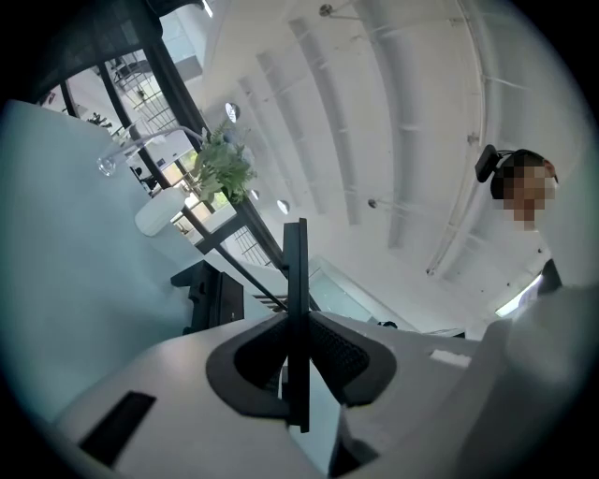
From the camera's point of view, is the spot at <422, 200> or the spot at <396, 274> farther away?
Answer: The spot at <396, 274>
Using depth, how far is the spot at <422, 200> from the spot at <322, 241>?
Answer: 3.2 m
What depth does the camera see the spot at <264, 209> at?
Answer: 7.5 m
How much distance separates the camera from the spot at <267, 211>?
Answer: 7.4 m
